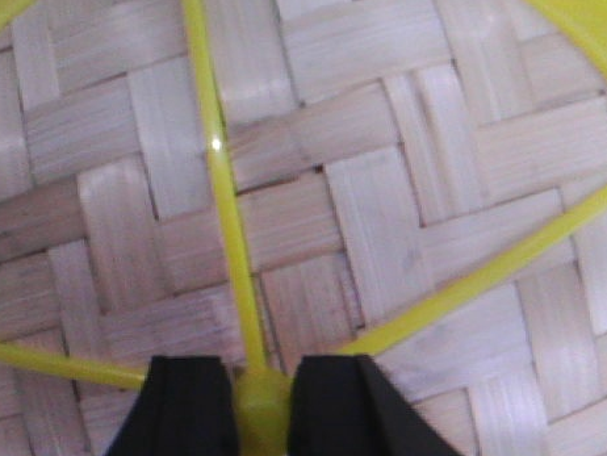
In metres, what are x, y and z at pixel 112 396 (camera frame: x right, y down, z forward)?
(-0.043, 0.038, 0.143)

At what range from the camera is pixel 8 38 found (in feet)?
0.493

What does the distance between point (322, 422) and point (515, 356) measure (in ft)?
0.222

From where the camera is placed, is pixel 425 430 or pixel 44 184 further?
pixel 44 184

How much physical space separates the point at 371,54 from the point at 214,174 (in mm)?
44

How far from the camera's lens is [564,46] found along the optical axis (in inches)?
6.15

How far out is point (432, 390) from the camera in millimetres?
146

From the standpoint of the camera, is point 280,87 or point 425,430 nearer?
point 425,430

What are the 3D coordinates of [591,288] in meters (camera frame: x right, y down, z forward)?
(0.065, 0.014, 0.152)

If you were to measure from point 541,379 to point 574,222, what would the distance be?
0.036 meters

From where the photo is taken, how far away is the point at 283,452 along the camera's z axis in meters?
0.118

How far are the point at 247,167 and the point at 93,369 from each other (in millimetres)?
57

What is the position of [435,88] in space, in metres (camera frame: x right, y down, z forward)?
(0.029, -0.031, 0.148)

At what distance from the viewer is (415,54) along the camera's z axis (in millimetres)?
148

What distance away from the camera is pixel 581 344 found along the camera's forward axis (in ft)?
0.498

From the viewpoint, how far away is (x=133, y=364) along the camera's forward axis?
14.3cm

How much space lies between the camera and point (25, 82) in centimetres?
14.8

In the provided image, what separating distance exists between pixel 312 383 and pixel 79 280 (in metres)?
0.065

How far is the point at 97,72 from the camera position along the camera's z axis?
0.146 m

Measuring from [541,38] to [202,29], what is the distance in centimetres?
7.8

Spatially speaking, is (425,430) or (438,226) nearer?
(425,430)
